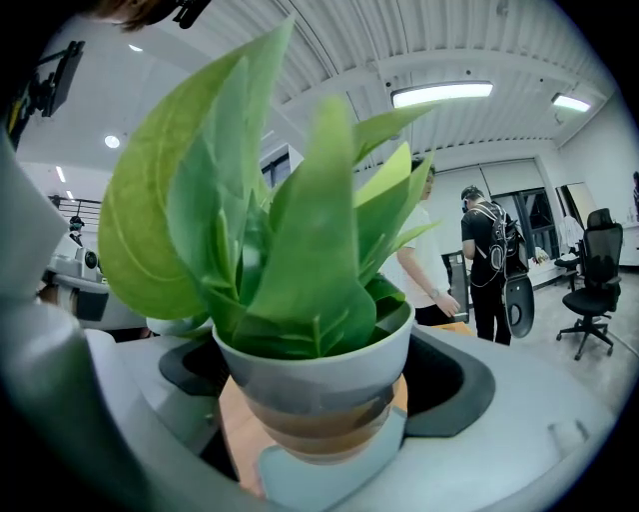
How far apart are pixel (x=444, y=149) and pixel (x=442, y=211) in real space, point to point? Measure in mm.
1220 millimeters

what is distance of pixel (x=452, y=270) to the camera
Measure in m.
1.702 meters

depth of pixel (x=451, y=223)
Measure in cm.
220.2 centimeters

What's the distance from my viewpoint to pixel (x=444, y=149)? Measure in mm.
2009 millimeters

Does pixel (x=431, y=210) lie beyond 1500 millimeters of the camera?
yep

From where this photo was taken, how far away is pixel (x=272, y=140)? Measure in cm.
362.3 centimeters

